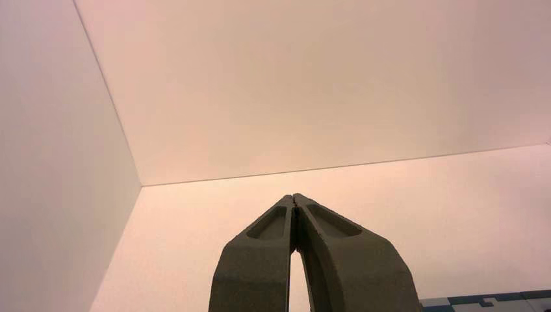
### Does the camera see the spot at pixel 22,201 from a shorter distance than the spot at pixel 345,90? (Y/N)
Y

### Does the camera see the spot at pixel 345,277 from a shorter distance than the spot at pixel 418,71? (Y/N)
Y

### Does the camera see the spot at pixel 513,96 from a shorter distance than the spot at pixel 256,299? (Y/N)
N

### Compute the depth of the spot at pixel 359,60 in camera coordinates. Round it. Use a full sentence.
Measured from the camera, the spot at pixel 359,60 is 60 centimeters away.

